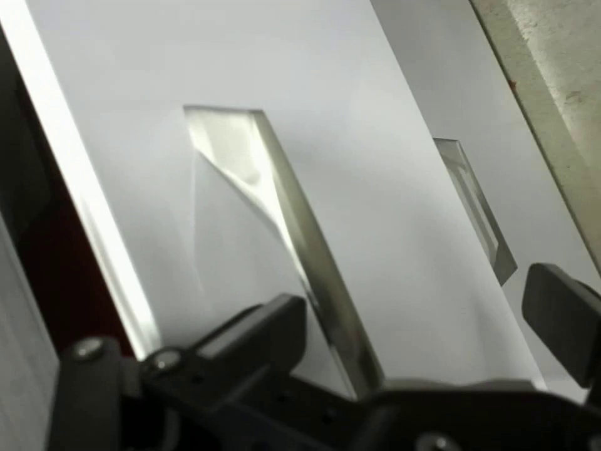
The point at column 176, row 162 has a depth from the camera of six inches.
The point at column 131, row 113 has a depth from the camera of six inches.
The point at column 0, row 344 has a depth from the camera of seven inches.
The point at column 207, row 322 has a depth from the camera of five inches.
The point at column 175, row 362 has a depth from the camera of four inches.
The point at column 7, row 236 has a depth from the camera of seven inches.
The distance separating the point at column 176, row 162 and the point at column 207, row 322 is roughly two inches.
